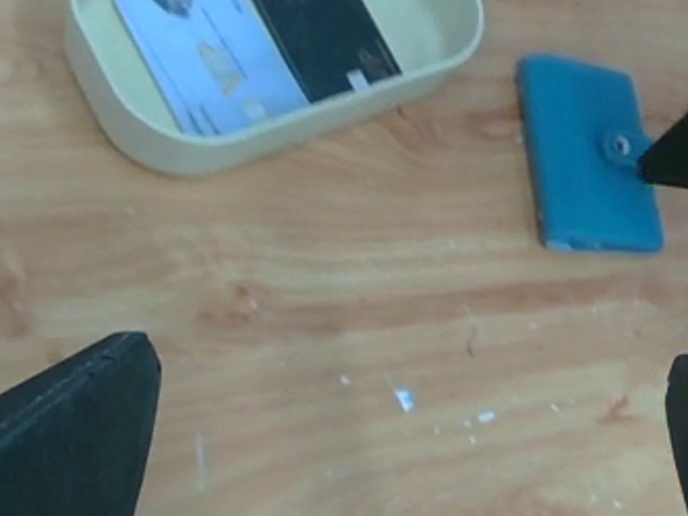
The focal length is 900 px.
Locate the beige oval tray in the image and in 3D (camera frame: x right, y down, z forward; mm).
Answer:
(222, 146), at (-48, -45, 362)

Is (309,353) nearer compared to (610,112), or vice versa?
(309,353)

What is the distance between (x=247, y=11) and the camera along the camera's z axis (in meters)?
0.422

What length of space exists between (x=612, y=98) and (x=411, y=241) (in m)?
0.153

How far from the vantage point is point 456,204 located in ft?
1.448

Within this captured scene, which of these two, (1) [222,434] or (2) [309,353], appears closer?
(1) [222,434]

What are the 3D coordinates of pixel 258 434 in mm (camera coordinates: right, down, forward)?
(-34, 71, 368)

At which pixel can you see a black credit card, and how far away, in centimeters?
(324, 21), 43.6 centimeters

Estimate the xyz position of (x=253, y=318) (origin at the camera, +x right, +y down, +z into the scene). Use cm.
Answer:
(-3.7, 2.5, 38.3)

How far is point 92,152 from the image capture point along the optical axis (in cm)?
38.0

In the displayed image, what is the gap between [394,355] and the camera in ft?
1.317

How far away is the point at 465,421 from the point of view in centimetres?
40.4

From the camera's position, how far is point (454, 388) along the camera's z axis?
40.7cm

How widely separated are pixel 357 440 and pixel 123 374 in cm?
24.3

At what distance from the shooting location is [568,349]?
43.8 centimetres

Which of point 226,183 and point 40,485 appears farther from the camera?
point 226,183

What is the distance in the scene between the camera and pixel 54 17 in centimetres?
39.4

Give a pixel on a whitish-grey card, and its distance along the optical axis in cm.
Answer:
(187, 52), 40.3 cm

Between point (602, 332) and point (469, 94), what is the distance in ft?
0.465

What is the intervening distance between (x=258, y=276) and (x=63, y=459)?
0.864ft
